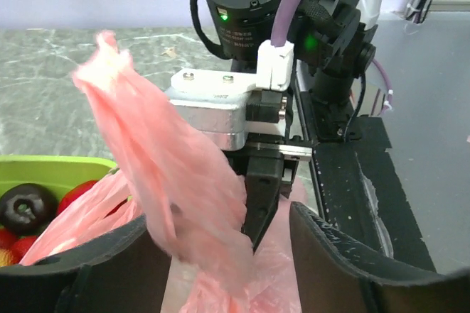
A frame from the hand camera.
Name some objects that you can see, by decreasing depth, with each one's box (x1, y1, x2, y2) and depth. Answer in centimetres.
red strawberry: [57, 180, 97, 216]; 33.7 cm
red strawberry: [9, 236, 38, 258]; 31.8 cm

